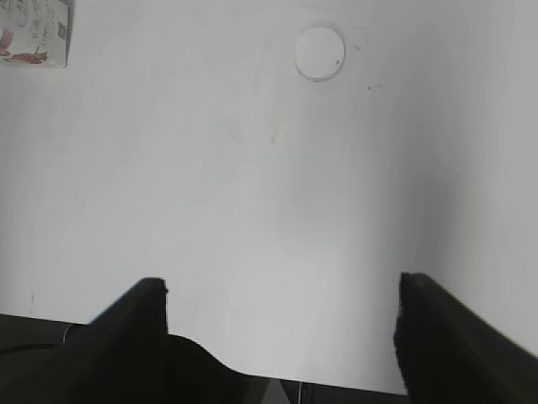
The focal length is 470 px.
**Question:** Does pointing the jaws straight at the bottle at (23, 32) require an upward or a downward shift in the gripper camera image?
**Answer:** Camera frame says up.

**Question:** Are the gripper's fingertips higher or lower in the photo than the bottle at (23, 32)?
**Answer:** In the photo, the gripper's fingertips appear lower than the bottle at (23, 32).

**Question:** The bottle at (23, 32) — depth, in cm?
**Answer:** 32.9 cm.

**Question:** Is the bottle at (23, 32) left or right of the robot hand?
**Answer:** Left.

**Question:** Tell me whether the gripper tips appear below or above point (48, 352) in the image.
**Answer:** The gripper tips appear above point (48, 352) in the image.

